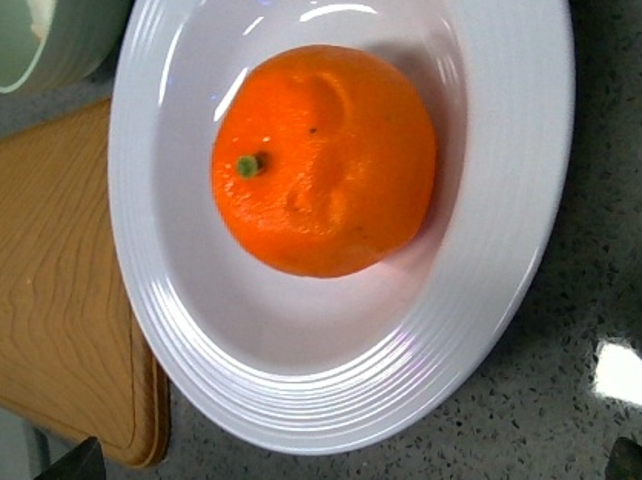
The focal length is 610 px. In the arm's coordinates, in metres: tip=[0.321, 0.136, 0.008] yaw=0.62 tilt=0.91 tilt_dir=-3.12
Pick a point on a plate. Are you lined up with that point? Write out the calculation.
Plate: pixel (476, 310)
Spot straight below the gripper: (598, 381)
Gap right in the image ≈ -0.021 m
Gap up in the image ≈ 0.021 m
Image right, in the arm's axes = (cos(yaw), sin(yaw)) = (cos(0.62), sin(0.62)) = (0.814, 0.581)
Image up, in the arm's axes = (-sin(yaw), cos(yaw)) = (-0.581, 0.814)
Move = gap right × image right + gap up × image up = -0.021 × (0.814, 0.581) + 0.021 × (-0.581, 0.814) = (-0.029, 0.005) m
Goal = tip + move = (0.321, 0.136) + (-0.029, 0.005) = (0.292, 0.141) m
Distance to move = √((-0.029)² + 0.005²) = 0.029 m
Lined up (within 0.02 m)? 0.029 ≥ 0.02, so no
